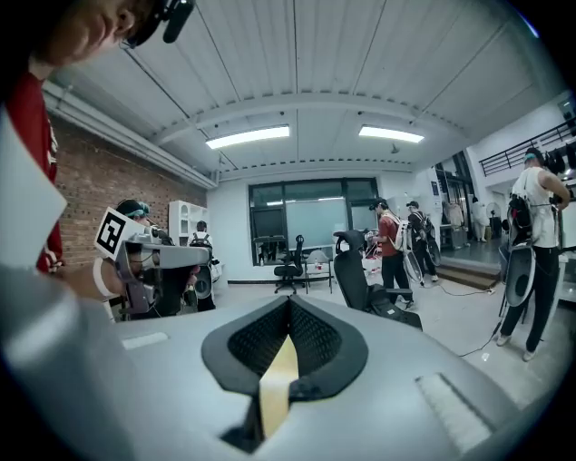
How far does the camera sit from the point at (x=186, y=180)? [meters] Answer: The point at (x=186, y=180) sits 2.52 meters from the camera.
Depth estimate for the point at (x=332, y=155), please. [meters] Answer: Looking through the camera, the point at (x=332, y=155) is about 2.77 meters away.
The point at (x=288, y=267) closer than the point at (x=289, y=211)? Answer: yep
